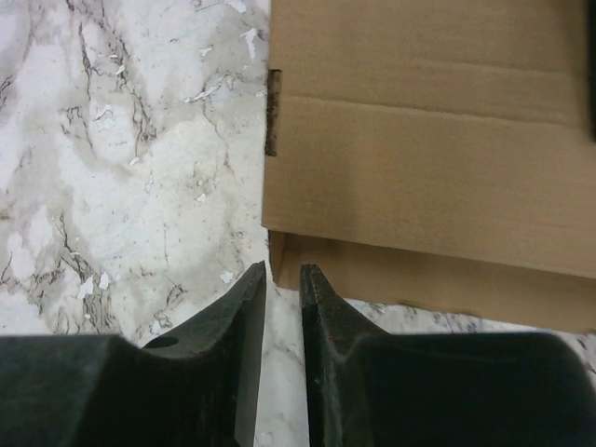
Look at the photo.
What's the range from the camera to pixel <17, 167>?
Answer: About 20.8cm
How much distance separates the camera from pixel <381, 260>?
Answer: About 18.1cm
what is distance between pixel <263, 89> and pixel <431, 274>
Answer: About 13.0cm
